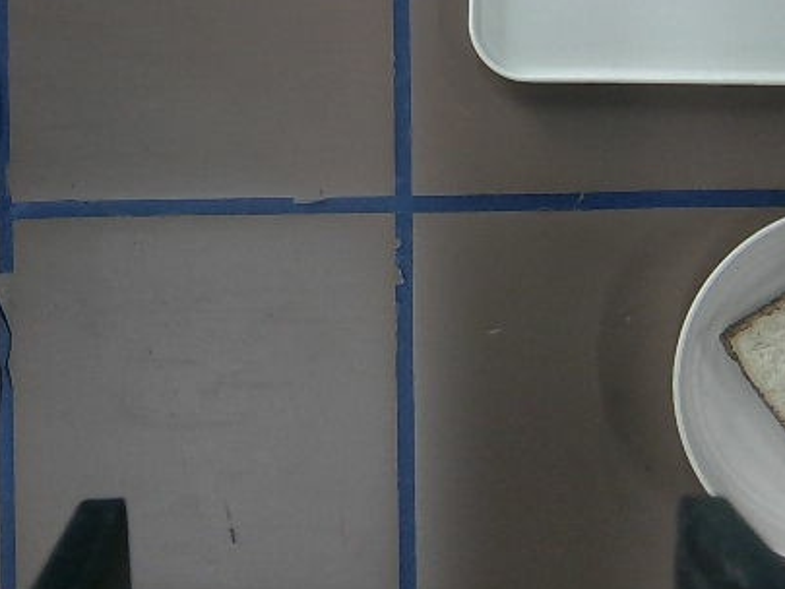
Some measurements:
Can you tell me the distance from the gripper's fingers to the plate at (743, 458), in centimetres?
Approximately 41.5 centimetres
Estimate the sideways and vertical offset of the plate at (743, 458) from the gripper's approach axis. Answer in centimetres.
Right by 21.8 centimetres, down by 12.5 centimetres
